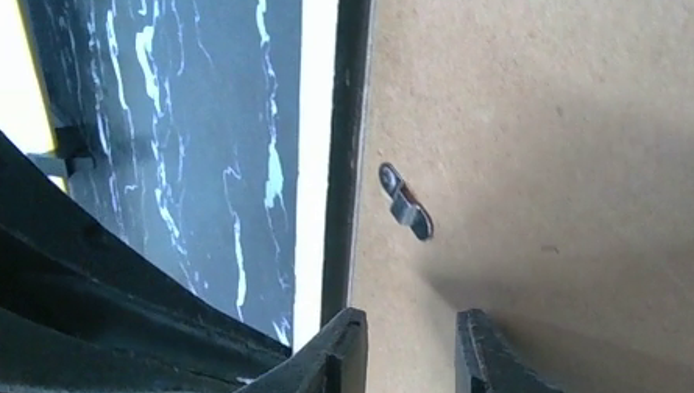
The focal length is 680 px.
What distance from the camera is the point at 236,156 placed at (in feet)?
0.899

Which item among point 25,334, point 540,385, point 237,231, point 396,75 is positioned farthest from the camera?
point 237,231

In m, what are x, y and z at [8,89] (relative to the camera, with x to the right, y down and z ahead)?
(-0.207, -0.065, 0.455)

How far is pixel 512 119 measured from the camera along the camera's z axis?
127 millimetres

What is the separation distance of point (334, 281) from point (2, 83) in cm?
34.7

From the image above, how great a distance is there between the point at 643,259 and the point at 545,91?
3.4cm

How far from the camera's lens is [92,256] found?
19.4 cm

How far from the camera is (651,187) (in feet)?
0.342

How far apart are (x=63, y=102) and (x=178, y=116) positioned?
8.56 inches

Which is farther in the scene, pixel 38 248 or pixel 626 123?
pixel 38 248

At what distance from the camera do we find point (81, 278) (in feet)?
0.628

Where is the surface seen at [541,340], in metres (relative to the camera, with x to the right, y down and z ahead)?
(0.040, 0.030, 0.134)

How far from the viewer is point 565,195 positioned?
0.394ft

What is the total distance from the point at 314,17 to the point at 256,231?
13.1 centimetres

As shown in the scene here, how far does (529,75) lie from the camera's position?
0.121 meters

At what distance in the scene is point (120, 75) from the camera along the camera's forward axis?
381 mm

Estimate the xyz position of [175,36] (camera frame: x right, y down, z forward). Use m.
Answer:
(-0.070, -0.066, 0.298)

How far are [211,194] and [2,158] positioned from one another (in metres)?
0.129

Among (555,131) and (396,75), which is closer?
(555,131)

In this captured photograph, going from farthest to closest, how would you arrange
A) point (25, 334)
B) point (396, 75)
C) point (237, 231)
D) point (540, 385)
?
1. point (237, 231)
2. point (25, 334)
3. point (396, 75)
4. point (540, 385)

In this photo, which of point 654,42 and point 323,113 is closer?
point 654,42

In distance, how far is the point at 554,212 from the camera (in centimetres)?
12.3
